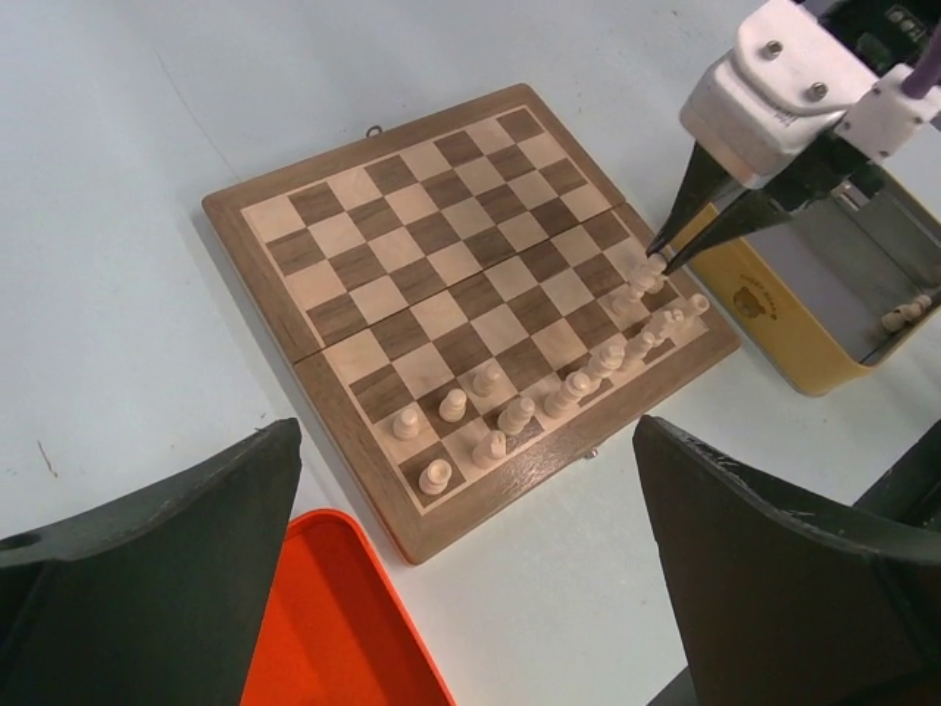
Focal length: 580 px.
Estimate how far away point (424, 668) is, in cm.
31.1
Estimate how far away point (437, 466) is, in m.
0.319
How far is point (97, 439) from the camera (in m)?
0.343
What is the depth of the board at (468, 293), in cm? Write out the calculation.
Real size ≈ 28.2 cm
Edge pixels: (366, 140), (577, 456)
Apparent size = √((577 − 366)² + (456 − 140)²) = 380 px
Distance = focal length × real size / apparent size = 580 × 28.2 / 380 = 43.0 cm
